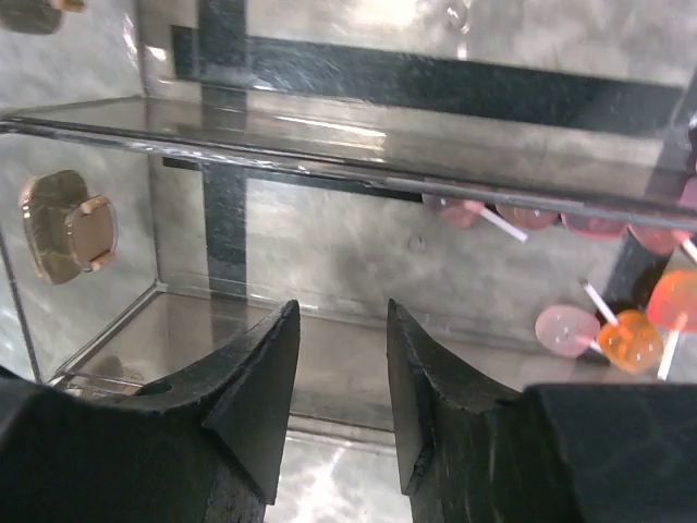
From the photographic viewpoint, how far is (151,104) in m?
0.156

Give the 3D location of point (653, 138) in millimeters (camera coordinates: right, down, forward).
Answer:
(100, -40, 142)

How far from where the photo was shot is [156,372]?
0.590 feet

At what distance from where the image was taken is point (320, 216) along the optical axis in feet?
0.555

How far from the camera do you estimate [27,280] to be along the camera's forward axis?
0.664 feet

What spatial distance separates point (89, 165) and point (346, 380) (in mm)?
144

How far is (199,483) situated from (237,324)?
12.6 centimetres

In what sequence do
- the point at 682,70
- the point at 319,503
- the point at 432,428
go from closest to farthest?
the point at 432,428 < the point at 682,70 < the point at 319,503

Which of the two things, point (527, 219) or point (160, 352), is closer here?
point (527, 219)

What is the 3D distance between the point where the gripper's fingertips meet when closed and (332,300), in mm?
35

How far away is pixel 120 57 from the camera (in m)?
0.155

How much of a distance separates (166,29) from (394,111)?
85mm

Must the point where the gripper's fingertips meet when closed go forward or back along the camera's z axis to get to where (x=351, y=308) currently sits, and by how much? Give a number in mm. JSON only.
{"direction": "forward", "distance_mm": 35}

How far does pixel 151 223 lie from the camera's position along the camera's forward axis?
0.181 metres

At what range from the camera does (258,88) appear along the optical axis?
0.501 feet

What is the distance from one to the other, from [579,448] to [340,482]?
0.227 meters

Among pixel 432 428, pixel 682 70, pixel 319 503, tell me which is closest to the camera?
pixel 432 428

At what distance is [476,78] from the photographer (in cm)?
14.2

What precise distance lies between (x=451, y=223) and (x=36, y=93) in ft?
0.553

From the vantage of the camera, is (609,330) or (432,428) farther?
(609,330)

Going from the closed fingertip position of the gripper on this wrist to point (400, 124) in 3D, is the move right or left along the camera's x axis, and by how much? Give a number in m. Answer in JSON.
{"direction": "right", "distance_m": 0.021}

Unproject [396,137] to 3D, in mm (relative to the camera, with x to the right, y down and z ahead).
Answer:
(14, -43, 153)

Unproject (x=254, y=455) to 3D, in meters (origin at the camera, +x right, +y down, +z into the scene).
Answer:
(-0.021, 0.041, 0.088)

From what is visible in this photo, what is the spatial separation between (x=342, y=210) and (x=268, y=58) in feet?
0.197

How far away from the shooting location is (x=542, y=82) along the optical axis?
0.140 metres

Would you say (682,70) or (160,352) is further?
(160,352)

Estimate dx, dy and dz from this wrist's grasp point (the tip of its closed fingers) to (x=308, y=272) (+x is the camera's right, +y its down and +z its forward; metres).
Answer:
(-0.015, -0.013, 0.031)
